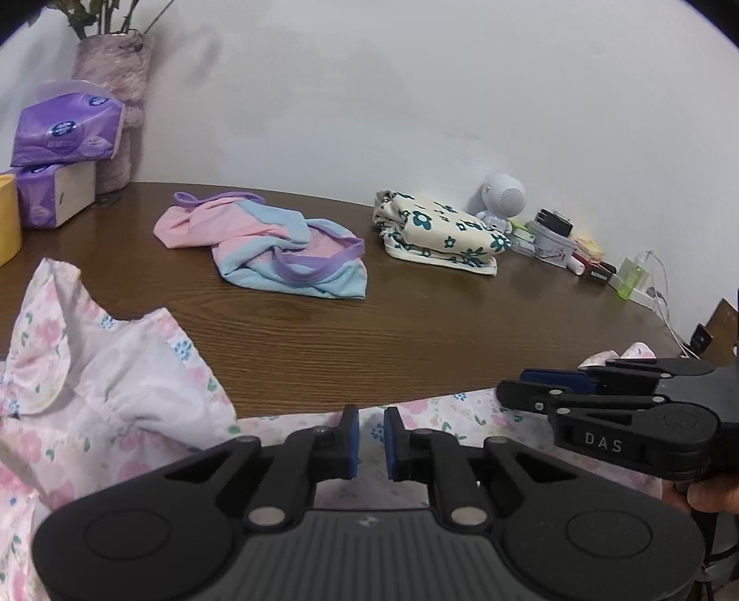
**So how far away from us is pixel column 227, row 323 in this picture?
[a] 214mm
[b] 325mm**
a

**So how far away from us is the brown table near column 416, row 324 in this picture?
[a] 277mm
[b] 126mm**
a

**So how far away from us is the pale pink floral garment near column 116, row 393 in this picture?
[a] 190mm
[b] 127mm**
b

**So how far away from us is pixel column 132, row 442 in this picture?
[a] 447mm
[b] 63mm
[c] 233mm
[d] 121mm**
d

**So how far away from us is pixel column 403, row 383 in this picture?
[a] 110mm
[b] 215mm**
b

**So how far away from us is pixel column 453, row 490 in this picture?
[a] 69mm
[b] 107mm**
a

